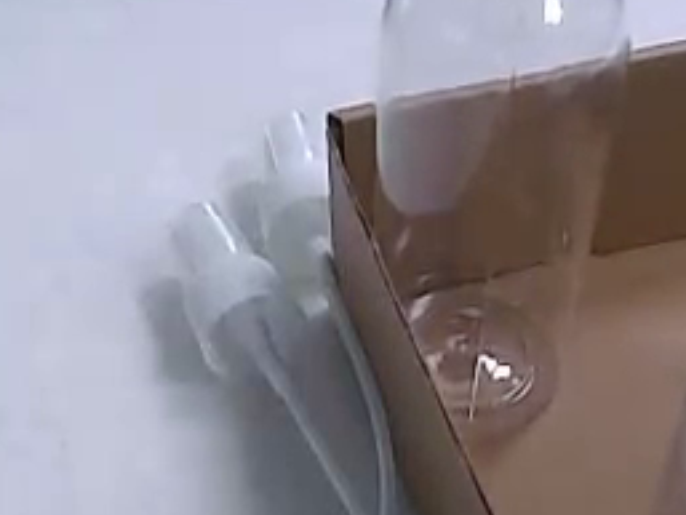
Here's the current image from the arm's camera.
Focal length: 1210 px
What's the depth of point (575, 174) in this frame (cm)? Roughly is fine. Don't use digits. Twenty-one centimetres
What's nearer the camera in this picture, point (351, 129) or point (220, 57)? Point (351, 129)
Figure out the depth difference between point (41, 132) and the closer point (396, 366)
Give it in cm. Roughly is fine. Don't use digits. Nine centimetres
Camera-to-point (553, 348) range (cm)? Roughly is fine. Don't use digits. Twenty-four centimetres
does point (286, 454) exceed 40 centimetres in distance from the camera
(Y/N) N
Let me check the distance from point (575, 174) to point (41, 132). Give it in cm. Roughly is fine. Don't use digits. Fifteen centimetres
